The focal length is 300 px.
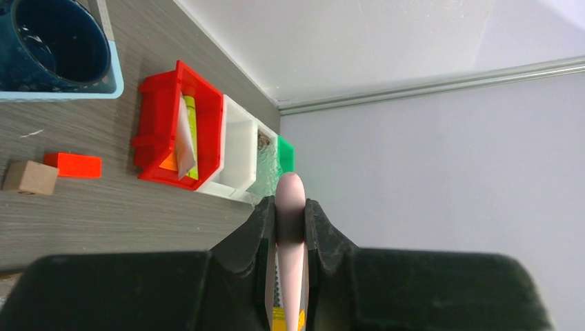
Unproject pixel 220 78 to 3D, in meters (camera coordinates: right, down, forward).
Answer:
(-0.168, -0.205, 0.692)

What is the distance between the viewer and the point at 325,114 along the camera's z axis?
3.265 feet

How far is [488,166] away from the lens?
79.5 centimetres

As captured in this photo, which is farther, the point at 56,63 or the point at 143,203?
the point at 143,203

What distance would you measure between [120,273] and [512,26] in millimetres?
891

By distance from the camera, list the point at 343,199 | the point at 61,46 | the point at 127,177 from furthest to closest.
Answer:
the point at 343,199, the point at 127,177, the point at 61,46

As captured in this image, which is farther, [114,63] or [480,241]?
[480,241]

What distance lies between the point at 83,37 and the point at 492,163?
908 mm

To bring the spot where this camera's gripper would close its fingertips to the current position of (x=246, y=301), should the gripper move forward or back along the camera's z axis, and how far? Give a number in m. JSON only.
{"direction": "back", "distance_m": 0.095}

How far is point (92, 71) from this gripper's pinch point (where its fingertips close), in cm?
30.1

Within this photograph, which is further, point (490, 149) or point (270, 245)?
point (490, 149)

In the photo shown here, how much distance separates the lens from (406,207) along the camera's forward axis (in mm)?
839

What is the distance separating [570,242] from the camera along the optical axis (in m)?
0.70

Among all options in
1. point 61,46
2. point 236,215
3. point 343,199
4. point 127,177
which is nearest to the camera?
point 61,46

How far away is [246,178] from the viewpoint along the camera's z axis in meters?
0.62

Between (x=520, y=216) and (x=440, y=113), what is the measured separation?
341 mm

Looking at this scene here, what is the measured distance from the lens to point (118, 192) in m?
0.42

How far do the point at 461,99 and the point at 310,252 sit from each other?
3.101 feet

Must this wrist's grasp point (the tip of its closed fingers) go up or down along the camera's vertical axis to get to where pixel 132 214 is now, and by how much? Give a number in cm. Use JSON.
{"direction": "down", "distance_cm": 5.3}

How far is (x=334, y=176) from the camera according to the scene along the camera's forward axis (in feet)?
3.06

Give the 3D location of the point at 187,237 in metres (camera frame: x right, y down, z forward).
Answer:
(-0.191, 0.130, 0.540)

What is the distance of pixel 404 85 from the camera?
0.91 meters

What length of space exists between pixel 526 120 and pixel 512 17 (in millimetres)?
288

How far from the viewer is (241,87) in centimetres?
78.4

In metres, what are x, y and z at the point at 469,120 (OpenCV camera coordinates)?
(0.502, -0.130, 0.840)

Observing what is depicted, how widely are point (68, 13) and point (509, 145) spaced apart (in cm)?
95.1

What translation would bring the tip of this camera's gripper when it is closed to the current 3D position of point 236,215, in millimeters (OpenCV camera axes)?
(-129, 98, 553)
